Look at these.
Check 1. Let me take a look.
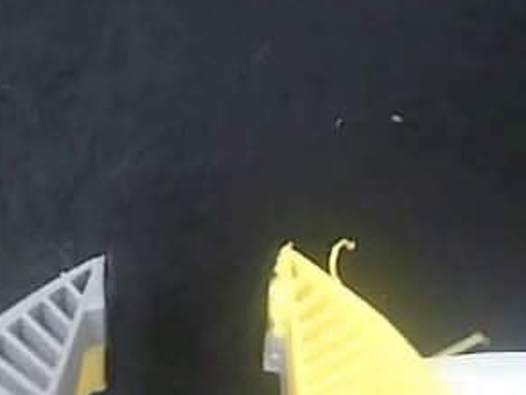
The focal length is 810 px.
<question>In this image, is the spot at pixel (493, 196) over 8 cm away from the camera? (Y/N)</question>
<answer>Y</answer>
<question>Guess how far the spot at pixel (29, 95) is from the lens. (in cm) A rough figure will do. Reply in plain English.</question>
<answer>The camera depth at the spot at pixel (29, 95) is 14 cm.</answer>
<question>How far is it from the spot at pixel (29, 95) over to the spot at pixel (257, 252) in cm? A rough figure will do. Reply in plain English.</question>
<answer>The estimated distance from the spot at pixel (257, 252) to the spot at pixel (29, 95) is 5 cm.</answer>
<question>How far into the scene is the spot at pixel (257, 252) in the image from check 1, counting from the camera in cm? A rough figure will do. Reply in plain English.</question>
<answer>The z-distance from the camera to the spot at pixel (257, 252) in the image from check 1 is 14 cm.</answer>
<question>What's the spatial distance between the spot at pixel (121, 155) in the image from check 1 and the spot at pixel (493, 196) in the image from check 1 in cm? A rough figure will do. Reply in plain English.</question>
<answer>The distance of the spot at pixel (121, 155) in the image from check 1 from the spot at pixel (493, 196) in the image from check 1 is about 6 cm.</answer>
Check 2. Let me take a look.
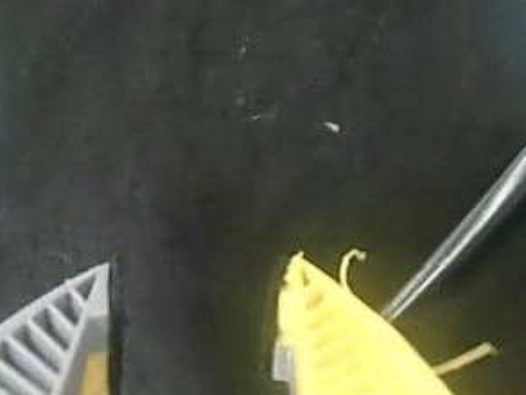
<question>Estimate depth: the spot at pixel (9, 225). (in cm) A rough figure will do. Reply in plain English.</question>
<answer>Along the camera's viewing axis, the spot at pixel (9, 225) is 14 cm out.</answer>
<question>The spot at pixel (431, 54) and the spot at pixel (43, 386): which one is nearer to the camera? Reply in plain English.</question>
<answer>Between the spot at pixel (431, 54) and the spot at pixel (43, 386), the one that comes first in depth is the spot at pixel (43, 386).</answer>
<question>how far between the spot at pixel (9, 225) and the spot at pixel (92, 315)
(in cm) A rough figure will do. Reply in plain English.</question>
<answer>The vector from the spot at pixel (9, 225) to the spot at pixel (92, 315) has a length of 4 cm.</answer>
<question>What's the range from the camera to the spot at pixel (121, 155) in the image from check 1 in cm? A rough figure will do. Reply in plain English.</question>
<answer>Relative to the camera, the spot at pixel (121, 155) in the image from check 1 sits at a depth of 14 cm.</answer>
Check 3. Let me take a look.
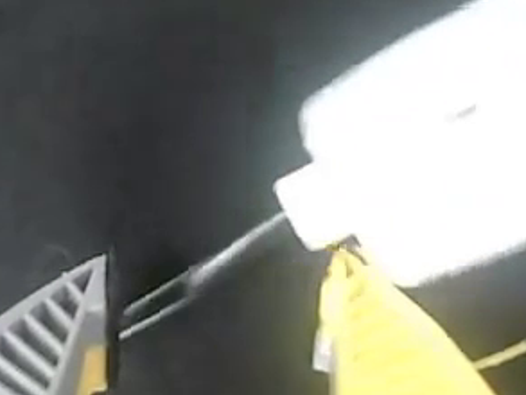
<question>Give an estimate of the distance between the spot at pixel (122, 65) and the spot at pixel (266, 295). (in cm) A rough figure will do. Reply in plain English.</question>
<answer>The 3D distance between the spot at pixel (122, 65) and the spot at pixel (266, 295) comes to 4 cm.</answer>
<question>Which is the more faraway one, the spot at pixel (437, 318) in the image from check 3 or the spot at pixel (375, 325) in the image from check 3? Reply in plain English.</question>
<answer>Between the spot at pixel (437, 318) in the image from check 3 and the spot at pixel (375, 325) in the image from check 3, the more distant from the lens is the spot at pixel (437, 318) in the image from check 3.</answer>
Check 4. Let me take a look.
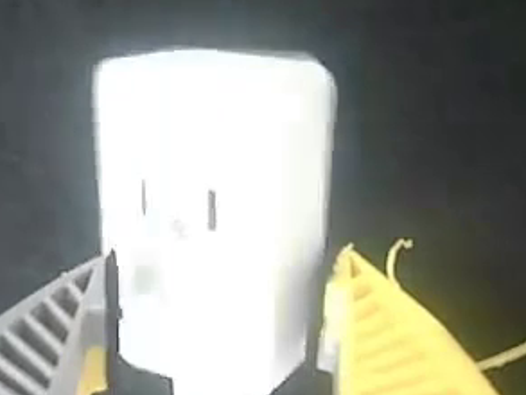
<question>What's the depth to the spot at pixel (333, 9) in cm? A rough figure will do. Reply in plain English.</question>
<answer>Looking through the camera, the spot at pixel (333, 9) is about 13 cm away.</answer>
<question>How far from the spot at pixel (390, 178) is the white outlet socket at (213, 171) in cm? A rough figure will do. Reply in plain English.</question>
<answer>As the crow flies, the white outlet socket at (213, 171) to the spot at pixel (390, 178) is 4 cm.</answer>
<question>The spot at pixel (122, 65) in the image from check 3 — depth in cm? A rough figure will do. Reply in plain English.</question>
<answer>Relative to the camera, the spot at pixel (122, 65) in the image from check 3 sits at a depth of 12 cm.</answer>
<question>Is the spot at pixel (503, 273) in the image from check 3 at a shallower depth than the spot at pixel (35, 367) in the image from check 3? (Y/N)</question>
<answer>N</answer>
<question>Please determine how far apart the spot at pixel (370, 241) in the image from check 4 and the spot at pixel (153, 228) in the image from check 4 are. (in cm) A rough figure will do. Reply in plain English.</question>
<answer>The direct distance between the spot at pixel (370, 241) in the image from check 4 and the spot at pixel (153, 228) in the image from check 4 works out to 4 cm.</answer>
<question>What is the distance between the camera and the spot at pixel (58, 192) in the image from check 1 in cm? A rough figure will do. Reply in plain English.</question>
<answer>Relative to the camera, the spot at pixel (58, 192) in the image from check 1 sits at a depth of 14 cm.</answer>
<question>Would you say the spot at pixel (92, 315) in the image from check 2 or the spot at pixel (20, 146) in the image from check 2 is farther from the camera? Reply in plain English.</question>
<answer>Seen from the camera, of the spot at pixel (92, 315) in the image from check 2 and the spot at pixel (20, 146) in the image from check 2 the further one is the spot at pixel (20, 146) in the image from check 2.</answer>
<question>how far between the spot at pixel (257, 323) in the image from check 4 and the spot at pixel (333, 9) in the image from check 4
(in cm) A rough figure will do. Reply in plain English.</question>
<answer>The spot at pixel (257, 323) in the image from check 4 and the spot at pixel (333, 9) in the image from check 4 sit about 5 cm from each other.</answer>
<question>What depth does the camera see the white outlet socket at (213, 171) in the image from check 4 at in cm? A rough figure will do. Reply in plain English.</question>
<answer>The estimated depth of the white outlet socket at (213, 171) in the image from check 4 from the camera is 12 cm.</answer>
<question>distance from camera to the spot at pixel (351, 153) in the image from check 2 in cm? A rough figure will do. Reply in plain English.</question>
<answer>Looking through the camera, the spot at pixel (351, 153) in the image from check 2 is about 14 cm away.</answer>
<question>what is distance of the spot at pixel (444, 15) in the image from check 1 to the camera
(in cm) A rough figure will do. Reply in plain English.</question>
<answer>The range from the camera to the spot at pixel (444, 15) in the image from check 1 is 14 cm.</answer>
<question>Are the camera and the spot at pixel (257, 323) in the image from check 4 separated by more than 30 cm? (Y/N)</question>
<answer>N</answer>
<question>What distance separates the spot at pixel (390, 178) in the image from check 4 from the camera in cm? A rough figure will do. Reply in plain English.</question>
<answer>Relative to the camera, the spot at pixel (390, 178) in the image from check 4 sits at a depth of 14 cm.</answer>
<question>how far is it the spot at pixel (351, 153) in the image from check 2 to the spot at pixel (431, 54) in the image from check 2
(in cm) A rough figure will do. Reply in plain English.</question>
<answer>Measured point to point, the spot at pixel (351, 153) in the image from check 2 and the spot at pixel (431, 54) in the image from check 2 are 2 cm apart.</answer>
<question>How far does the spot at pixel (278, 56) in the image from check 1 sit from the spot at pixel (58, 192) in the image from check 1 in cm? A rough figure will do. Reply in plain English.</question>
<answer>The spot at pixel (58, 192) in the image from check 1 and the spot at pixel (278, 56) in the image from check 1 sit about 4 cm from each other.</answer>
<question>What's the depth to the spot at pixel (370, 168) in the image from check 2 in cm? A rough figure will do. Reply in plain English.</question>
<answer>The spot at pixel (370, 168) in the image from check 2 has a depth from the camera of 14 cm.</answer>
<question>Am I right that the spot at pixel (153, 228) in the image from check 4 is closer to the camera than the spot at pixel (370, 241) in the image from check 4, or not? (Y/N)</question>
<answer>Y</answer>
